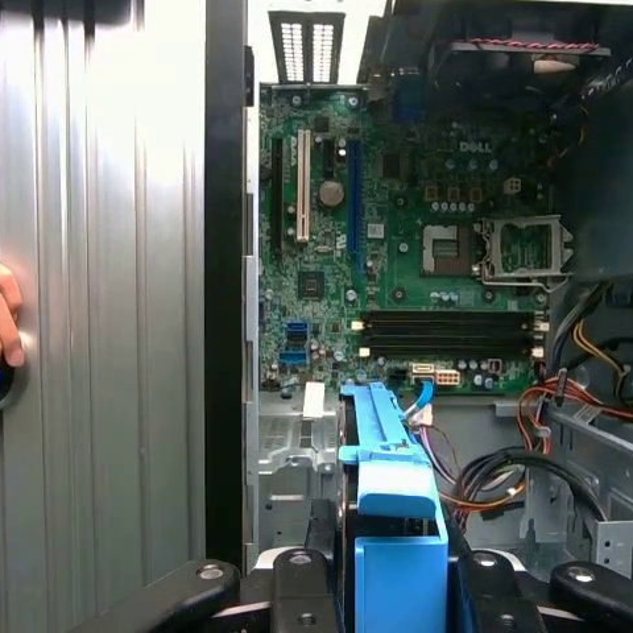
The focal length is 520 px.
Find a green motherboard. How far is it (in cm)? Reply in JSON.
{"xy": [414, 256], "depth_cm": 42.3}
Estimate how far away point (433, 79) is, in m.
0.329
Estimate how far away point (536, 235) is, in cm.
42.1
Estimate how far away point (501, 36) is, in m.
0.279
